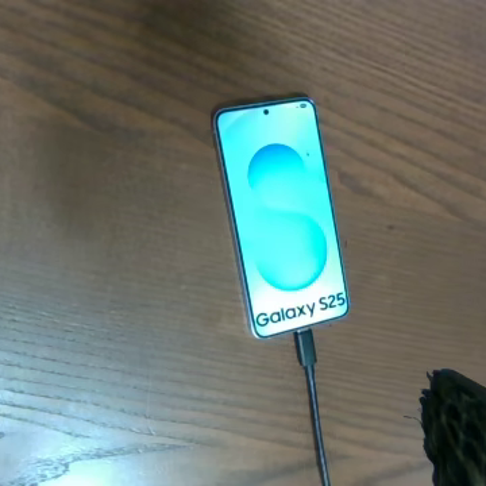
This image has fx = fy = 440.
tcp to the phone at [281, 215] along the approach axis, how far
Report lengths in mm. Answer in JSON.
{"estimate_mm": 186}

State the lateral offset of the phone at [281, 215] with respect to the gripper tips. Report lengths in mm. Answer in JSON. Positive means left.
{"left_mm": -56}

